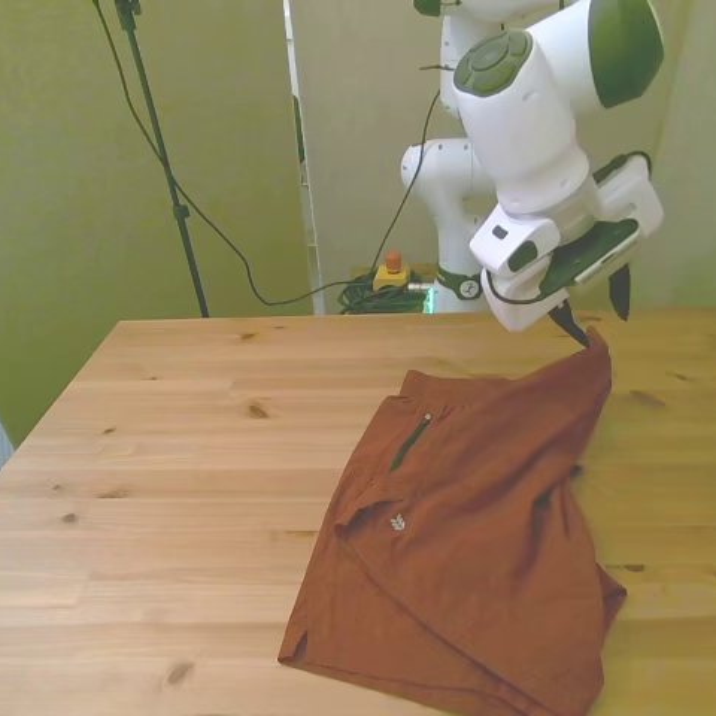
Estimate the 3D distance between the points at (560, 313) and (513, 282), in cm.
9.4
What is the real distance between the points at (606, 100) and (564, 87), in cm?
4.3
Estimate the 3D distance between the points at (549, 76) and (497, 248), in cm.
15.3
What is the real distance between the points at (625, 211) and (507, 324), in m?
0.16
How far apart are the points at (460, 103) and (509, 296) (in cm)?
18.8
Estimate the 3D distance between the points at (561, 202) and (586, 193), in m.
0.03
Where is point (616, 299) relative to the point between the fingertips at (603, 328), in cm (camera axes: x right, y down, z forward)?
0.5, -3.2, -2.6
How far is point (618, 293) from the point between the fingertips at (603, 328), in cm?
5.3
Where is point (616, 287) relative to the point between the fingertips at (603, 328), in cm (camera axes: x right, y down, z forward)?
-0.2, -4.3, -4.3
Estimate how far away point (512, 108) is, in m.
0.47
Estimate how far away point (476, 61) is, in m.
0.48
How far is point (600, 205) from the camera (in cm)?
55.3
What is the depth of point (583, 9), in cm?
50.9
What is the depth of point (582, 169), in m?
0.52
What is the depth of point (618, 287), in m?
0.65
